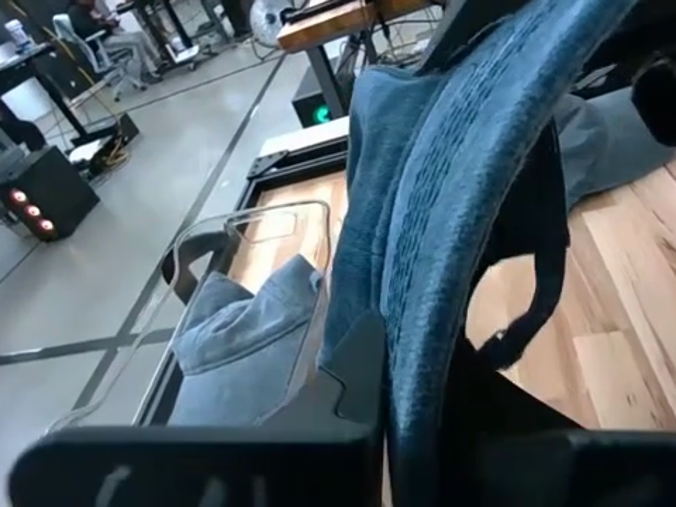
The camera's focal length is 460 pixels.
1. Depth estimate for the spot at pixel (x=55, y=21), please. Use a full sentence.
Seen from the camera, the spot at pixel (x=55, y=21) lies at a depth of 4.360 m.
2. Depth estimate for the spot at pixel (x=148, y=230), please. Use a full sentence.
Seen from the camera, the spot at pixel (x=148, y=230) lies at a depth of 2.947 m.
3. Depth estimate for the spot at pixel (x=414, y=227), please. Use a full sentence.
Seen from the camera, the spot at pixel (x=414, y=227) lies at a depth of 0.094 m.
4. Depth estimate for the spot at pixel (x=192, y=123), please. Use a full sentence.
Seen from the camera, the spot at pixel (x=192, y=123) lies at a depth of 4.369 m.
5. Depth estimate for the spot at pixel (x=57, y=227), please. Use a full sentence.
Seen from the camera, the spot at pixel (x=57, y=227) lies at a depth of 3.359 m.
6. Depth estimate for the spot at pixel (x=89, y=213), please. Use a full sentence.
Seen from the camera, the spot at pixel (x=89, y=213) lies at a depth of 3.596 m.
